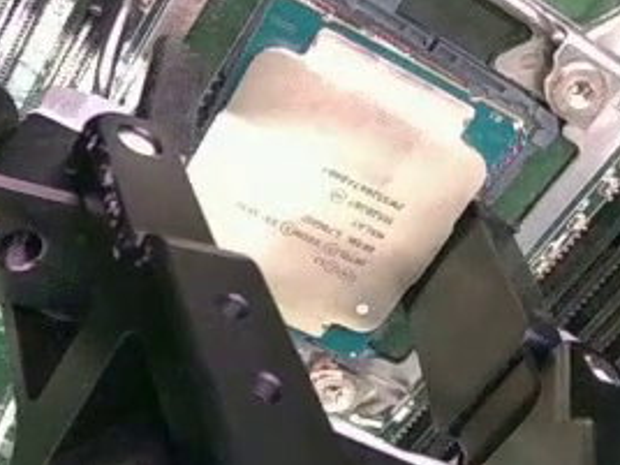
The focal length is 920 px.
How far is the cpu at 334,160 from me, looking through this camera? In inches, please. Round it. 6 in.
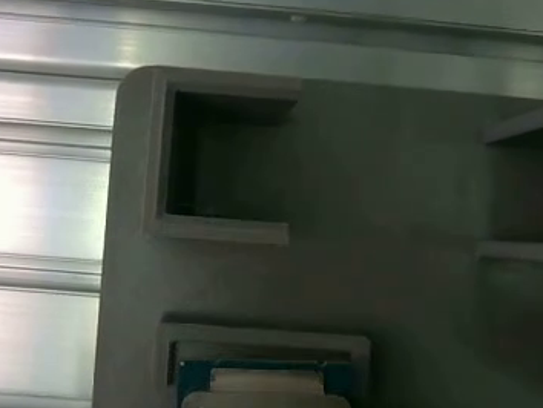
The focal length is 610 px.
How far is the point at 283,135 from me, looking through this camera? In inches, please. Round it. 7 in.
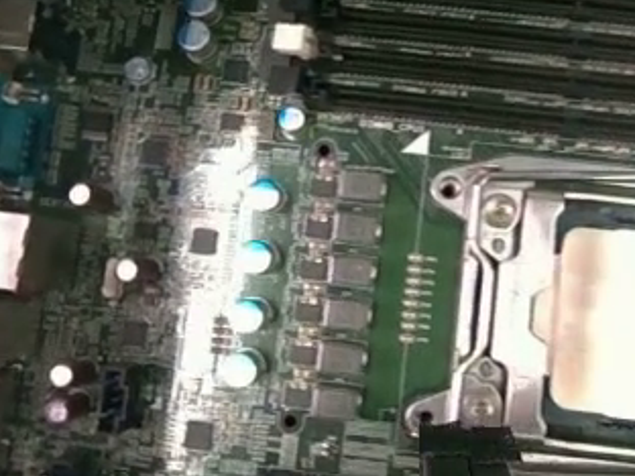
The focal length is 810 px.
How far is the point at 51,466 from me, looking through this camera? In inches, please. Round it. 8 in.
